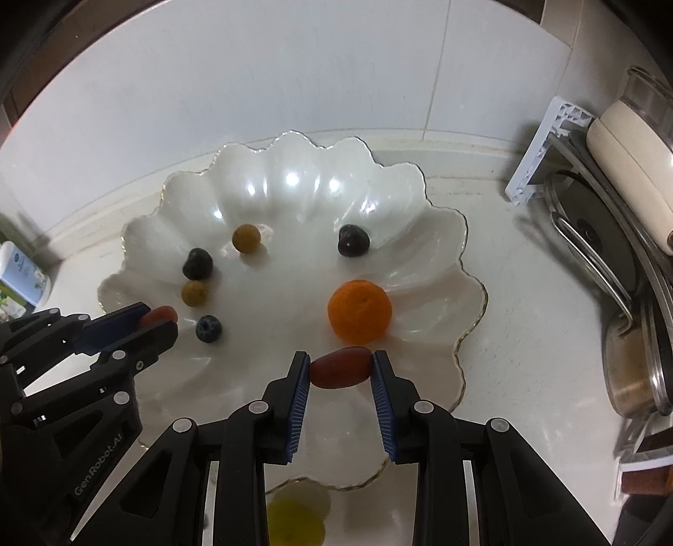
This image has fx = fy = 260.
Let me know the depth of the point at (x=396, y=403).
3.2 in
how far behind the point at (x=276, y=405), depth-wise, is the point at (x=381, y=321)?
3.6 in
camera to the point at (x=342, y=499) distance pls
5.7 in
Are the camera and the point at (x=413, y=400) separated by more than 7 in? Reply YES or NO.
NO
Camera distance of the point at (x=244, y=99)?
7.2 in
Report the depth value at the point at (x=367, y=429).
5.3 in
